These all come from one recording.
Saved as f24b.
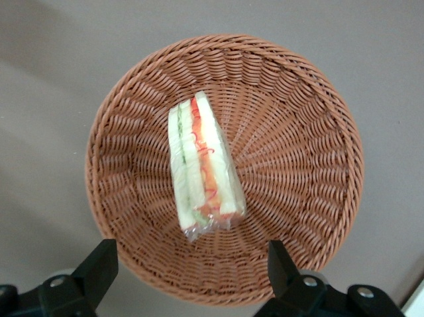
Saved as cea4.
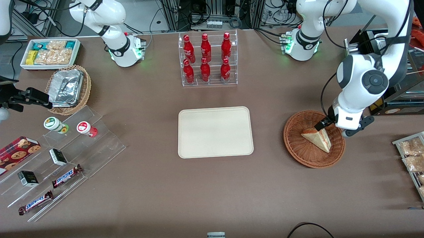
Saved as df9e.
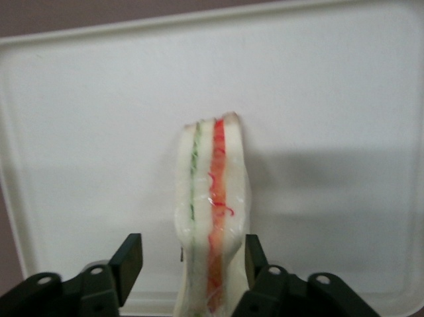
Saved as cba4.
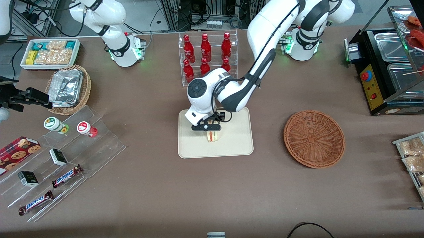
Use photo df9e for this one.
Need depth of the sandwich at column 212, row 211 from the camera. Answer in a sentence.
The z-distance from the camera to the sandwich at column 212, row 211 is 16.0 centimetres.

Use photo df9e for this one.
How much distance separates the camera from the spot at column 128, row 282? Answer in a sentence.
From where the picture was taken, the spot at column 128, row 282 is about 12.9 centimetres away.

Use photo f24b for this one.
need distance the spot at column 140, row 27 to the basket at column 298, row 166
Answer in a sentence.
The distance of the spot at column 140, row 27 from the basket at column 298, row 166 is about 25.1 centimetres.

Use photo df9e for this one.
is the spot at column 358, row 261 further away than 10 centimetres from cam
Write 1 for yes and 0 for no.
1

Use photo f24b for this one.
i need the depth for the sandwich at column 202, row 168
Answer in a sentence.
The picture puts the sandwich at column 202, row 168 at a depth of 21.7 centimetres.

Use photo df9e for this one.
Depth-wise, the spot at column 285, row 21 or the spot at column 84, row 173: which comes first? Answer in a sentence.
Of the two, the spot at column 285, row 21 and the spot at column 84, row 173, the one nearest the camera is the spot at column 285, row 21.

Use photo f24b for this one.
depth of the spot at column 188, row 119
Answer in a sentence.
The spot at column 188, row 119 is at a depth of 25.7 centimetres.

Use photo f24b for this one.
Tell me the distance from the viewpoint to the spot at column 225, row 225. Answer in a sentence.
Seen from the camera, the spot at column 225, row 225 lies at a depth of 20.0 centimetres.

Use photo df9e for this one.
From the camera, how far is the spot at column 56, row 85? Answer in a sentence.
The spot at column 56, row 85 lies at roughly 22.6 centimetres from the camera.

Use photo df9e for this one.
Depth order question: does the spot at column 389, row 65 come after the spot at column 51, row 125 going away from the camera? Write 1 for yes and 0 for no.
0

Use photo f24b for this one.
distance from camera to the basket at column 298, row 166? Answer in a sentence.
The camera's distance to the basket at column 298, row 166 comes out to 30.3 centimetres.

